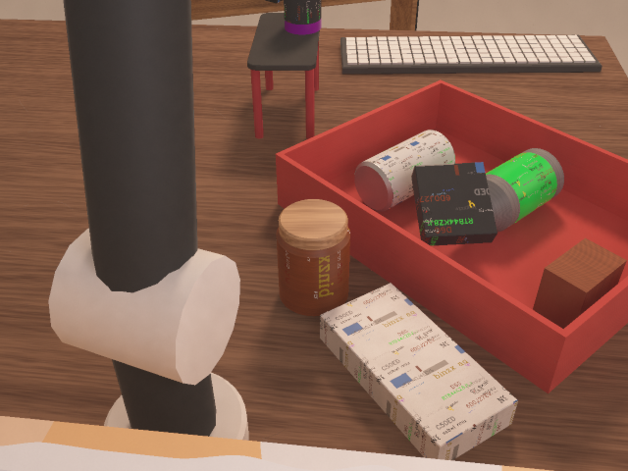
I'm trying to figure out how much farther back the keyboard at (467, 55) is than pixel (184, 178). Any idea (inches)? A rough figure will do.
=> 30 inches.
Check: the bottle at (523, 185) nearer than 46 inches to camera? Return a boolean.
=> True
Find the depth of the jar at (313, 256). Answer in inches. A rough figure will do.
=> The camera is 26 inches from the jar at (313, 256).
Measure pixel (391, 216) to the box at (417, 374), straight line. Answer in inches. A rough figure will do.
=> The distance is about 11 inches.
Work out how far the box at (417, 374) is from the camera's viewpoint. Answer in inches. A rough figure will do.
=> It's 24 inches away.
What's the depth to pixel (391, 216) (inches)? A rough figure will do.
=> Looks like 33 inches.
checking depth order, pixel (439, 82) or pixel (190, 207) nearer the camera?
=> Pixel (190, 207) is closer.
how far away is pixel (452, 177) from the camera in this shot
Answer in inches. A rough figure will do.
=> Roughly 30 inches.
